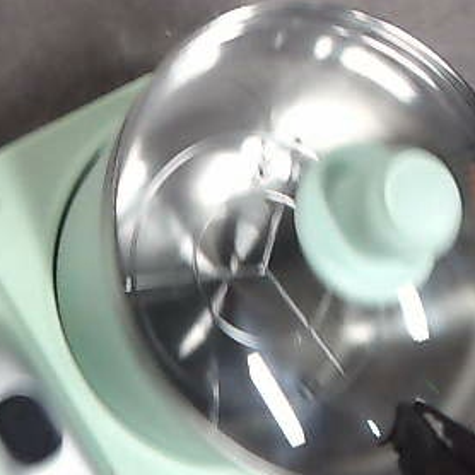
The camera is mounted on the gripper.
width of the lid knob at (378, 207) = 4.5 centimeters
